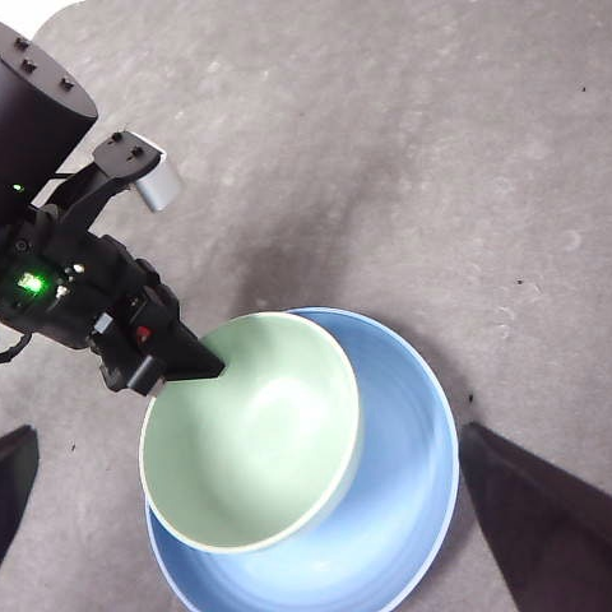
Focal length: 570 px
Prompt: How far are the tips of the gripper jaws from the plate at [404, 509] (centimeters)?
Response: The plate at [404, 509] is located 22.6 cm from the end effector's fingertips.

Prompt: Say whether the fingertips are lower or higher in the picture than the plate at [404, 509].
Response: The fingertips are higher in the picture.

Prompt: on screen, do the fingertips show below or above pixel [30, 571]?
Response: In the frame, the fingertips are above pixel [30, 571].

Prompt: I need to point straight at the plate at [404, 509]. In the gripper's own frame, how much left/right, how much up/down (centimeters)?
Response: In the gripper's own frame, pointing the fingers straight at the plate at [404, 509] calls for a shift of 8.5 cm right and 14.7 cm down.

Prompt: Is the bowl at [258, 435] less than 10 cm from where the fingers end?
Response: No

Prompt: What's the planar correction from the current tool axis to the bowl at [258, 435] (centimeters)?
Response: Aligning the claw with the bowl at [258, 435] in the gripper's frame takes 0.5 cm right and 13.3 cm down.

